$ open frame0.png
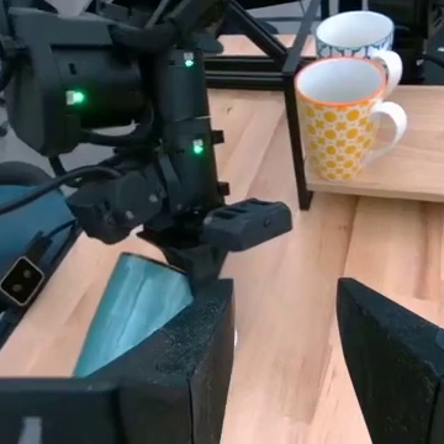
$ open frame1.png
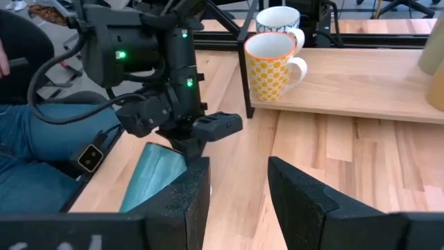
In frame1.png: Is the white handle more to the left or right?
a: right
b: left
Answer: a
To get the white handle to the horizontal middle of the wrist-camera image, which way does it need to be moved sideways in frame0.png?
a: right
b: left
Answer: b
